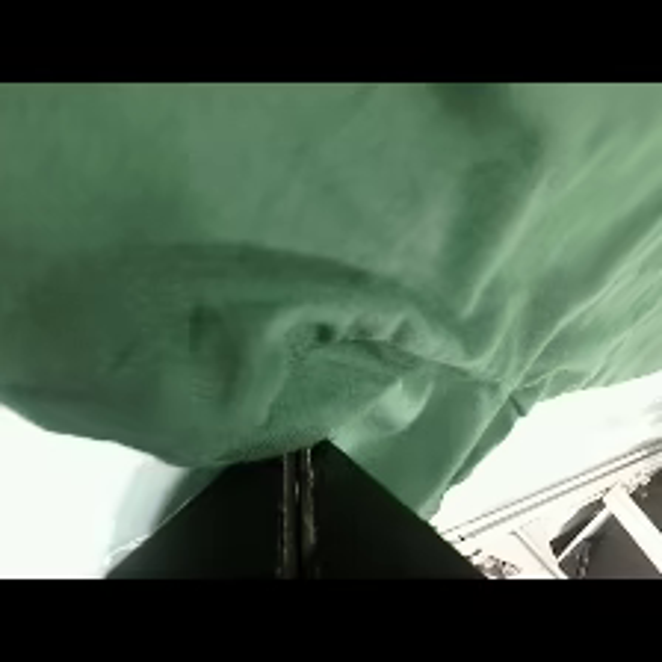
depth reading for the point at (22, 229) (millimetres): 112
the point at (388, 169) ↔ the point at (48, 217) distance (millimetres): 73
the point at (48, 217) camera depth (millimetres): 113
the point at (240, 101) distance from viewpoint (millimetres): 119
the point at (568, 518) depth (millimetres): 576
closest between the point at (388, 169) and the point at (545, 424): point at (388, 169)
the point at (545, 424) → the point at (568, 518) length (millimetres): 242
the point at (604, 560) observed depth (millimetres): 650
